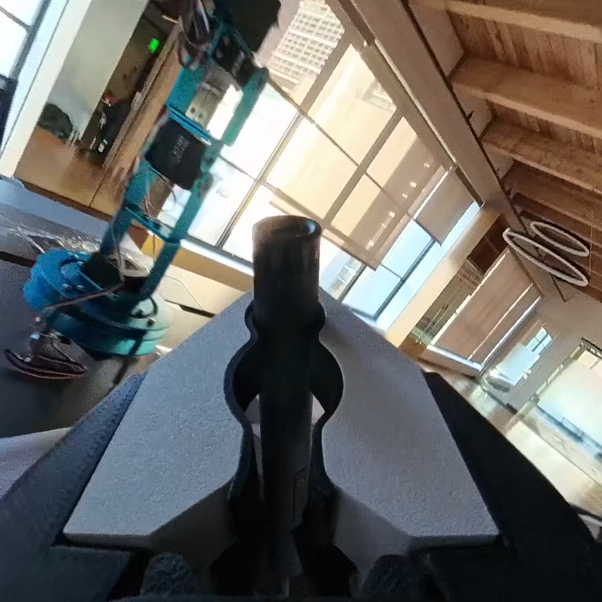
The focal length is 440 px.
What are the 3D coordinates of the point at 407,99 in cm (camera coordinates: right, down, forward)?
(115.2, -215.8, 495.8)

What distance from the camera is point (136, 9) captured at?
2616 mm

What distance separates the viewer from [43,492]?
68mm

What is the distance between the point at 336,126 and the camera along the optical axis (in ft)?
15.530

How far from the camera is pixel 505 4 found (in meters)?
3.340

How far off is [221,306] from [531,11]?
3.583 meters

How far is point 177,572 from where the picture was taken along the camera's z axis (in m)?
0.056

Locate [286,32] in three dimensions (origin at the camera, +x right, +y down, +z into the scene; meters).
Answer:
(-0.128, -2.207, 3.814)

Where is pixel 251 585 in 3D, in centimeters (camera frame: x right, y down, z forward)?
(-1.7, 9.9, 14.3)

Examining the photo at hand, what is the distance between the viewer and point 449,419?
83mm

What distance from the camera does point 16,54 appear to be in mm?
2902

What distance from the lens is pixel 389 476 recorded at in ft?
0.233

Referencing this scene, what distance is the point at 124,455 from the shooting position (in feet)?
0.244
